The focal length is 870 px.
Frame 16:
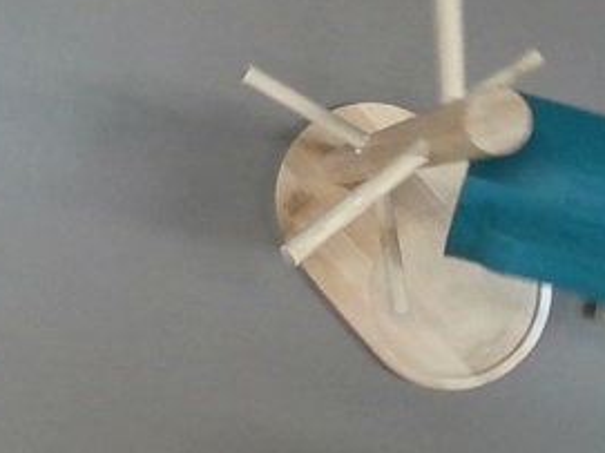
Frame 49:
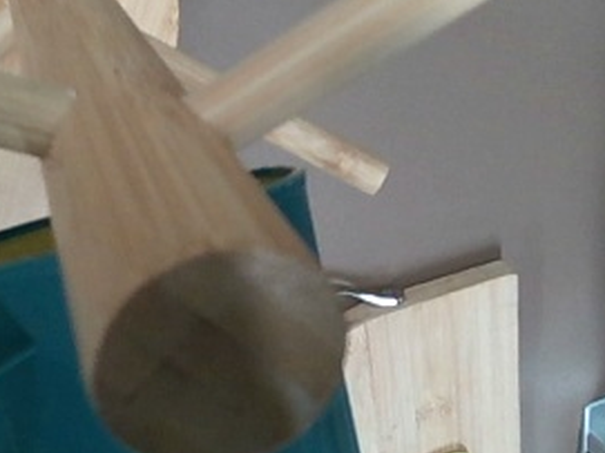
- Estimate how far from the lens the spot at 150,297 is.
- 7.2 cm
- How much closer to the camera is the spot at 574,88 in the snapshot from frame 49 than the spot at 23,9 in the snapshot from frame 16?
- 13.2 cm
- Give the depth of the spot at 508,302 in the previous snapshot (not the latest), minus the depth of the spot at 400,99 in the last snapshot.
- 20.7 cm
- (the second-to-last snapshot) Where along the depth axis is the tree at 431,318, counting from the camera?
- 60.3 cm
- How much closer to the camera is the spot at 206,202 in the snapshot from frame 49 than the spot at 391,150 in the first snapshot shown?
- 31.0 cm
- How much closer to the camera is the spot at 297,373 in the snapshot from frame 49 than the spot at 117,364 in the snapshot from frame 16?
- 49.7 cm
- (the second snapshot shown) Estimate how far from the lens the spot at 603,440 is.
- 52.6 cm
